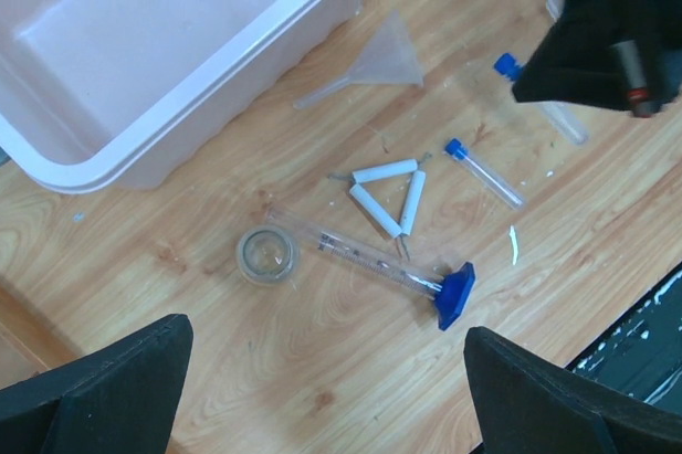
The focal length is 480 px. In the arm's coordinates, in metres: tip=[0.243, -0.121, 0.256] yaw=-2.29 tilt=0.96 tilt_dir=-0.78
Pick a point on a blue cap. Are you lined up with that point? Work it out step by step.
Blue cap: pixel (451, 298)
Where the gripper would land, going straight down: (306, 316)
Offset right in the picture ≈ 0.109 m
Offset up in the picture ≈ 0.015 m
Picture right, in the arm's axes = (cos(yaw), sin(yaw)) = (cos(-2.29), sin(-2.29)) = (-0.659, -0.752)
Picture up, in the arm's axes = (-sin(yaw), cos(yaw)) = (0.752, -0.659)
Move = offset right · picture right + offset up · picture up = 0.109 · (-0.659, -0.752) + 0.015 · (0.752, -0.659) = (-0.061, -0.092) m
Target = tip + move = (0.243, -0.121) + (-0.061, -0.092) = (0.182, -0.213) m
Length of the move = √((-0.061)² + (-0.092)²) = 0.110 m
Lined up (within 0.02 m)? 0.110 ≥ 0.02, so no
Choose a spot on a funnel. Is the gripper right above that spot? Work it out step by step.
Funnel: pixel (386, 65)
Where the gripper would land, going straight down: (306, 316)
Offset right in the picture ≈ 0.063 m
Offset up in the picture ≈ 0.213 m
Picture right, in the arm's axes = (cos(yaw), sin(yaw)) = (cos(-2.29), sin(-2.29)) = (-0.659, -0.752)
Picture up, in the arm's axes = (-sin(yaw), cos(yaw)) = (0.752, -0.659)
Move = offset right · picture right + offset up · picture up = 0.063 · (-0.659, -0.752) + 0.213 · (0.752, -0.659) = (0.119, -0.188) m
Target = tip + move = (0.243, -0.121) + (0.119, -0.188) = (0.362, -0.309) m
Length of the move = √(0.119² + (-0.188)²) = 0.222 m
Lined up (within 0.02 m)? 0.222 ≥ 0.02, so no
